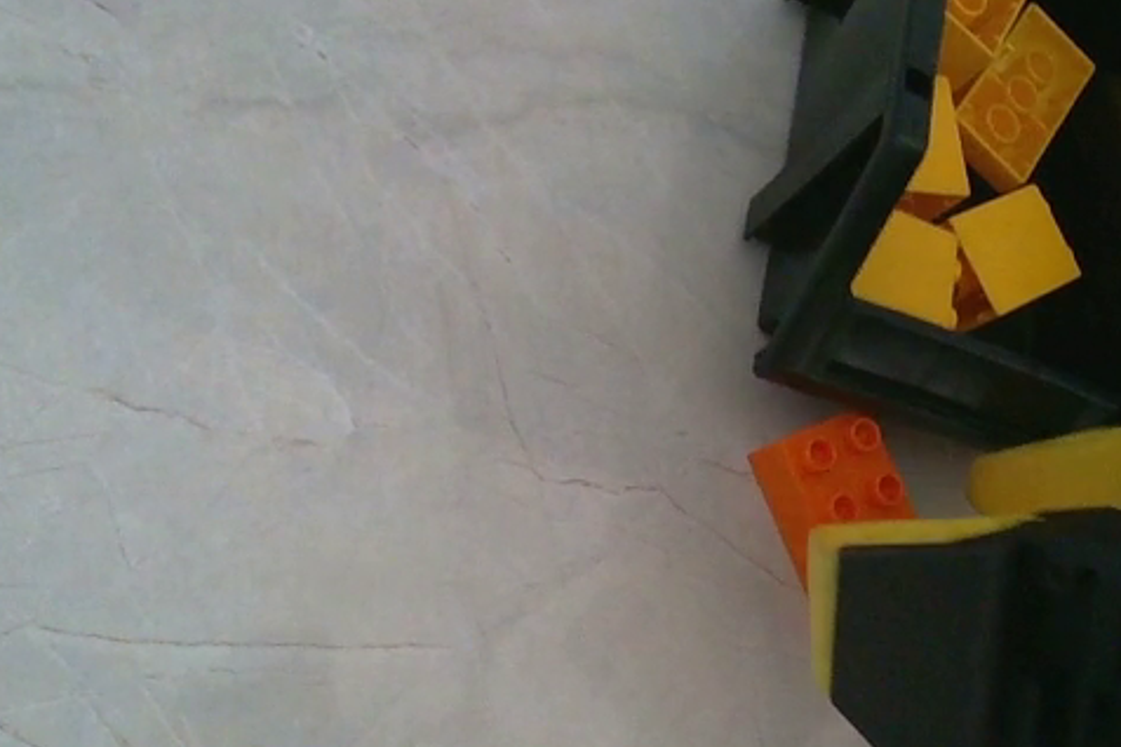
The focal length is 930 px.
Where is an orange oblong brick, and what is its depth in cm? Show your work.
Pixel: (823, 475)
Opposite edges: (775, 519), (894, 467)
Size in the image = sqrt((894 - 775)^2 + (519 - 467)^2) = 130 px
True size ≈ 3.6 cm
Distance from the camera = focal length * true size / size in the image = 930 * 3.6 / 130 = 25.8 cm
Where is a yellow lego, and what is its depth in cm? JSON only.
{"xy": [1023, 99], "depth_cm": 29.4}
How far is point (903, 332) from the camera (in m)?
0.236
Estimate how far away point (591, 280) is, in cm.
25.9
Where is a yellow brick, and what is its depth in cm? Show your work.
Pixel: (1011, 245)
Opposite edges: (991, 203), (1038, 297)
Size in the image = sqrt((1038 - 991)^2 + (297 - 203)^2) = 105 px
True size ≈ 3.1 cm
Distance from the camera = focal length * true size / size in the image = 930 * 3.1 / 105 = 27.5 cm
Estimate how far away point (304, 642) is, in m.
0.215
